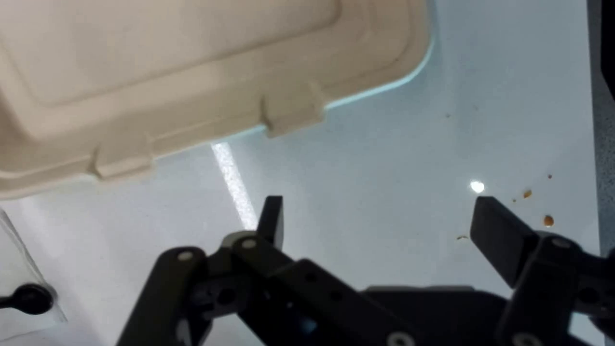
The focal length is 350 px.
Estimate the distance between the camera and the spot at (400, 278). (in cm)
23.7
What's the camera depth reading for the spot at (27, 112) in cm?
19.3
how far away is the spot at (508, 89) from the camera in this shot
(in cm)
20.8
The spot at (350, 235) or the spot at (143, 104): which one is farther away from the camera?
spot at (350, 235)
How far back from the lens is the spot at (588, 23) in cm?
20.1
